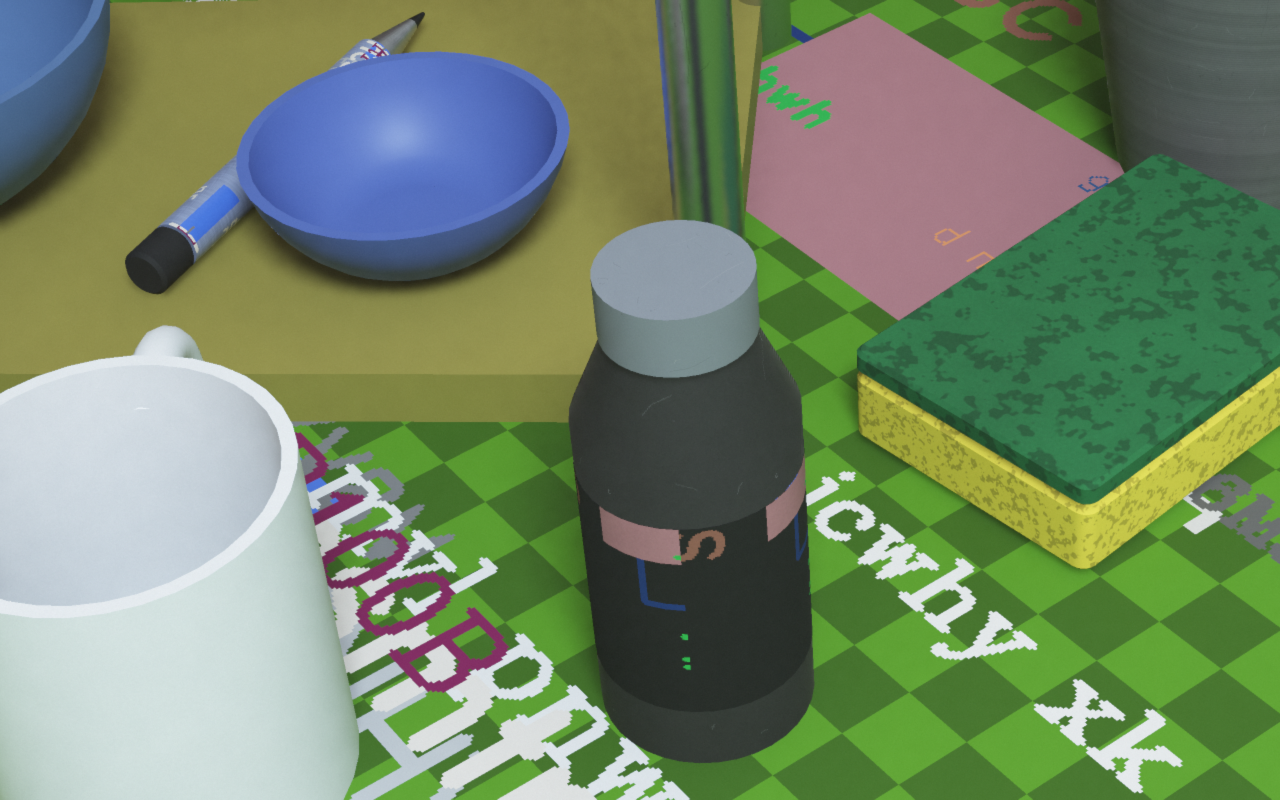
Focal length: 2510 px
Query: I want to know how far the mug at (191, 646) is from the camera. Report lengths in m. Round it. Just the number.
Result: 0.45
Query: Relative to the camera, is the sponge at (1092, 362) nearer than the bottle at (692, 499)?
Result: No.
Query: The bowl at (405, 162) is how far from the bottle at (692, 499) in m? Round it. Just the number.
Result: 0.21
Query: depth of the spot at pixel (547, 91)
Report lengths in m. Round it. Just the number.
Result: 0.62
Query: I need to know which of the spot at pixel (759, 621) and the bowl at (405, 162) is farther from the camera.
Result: bowl at (405, 162)
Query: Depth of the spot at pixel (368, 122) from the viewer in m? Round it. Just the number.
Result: 0.64
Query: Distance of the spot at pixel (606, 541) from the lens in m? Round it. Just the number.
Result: 0.47
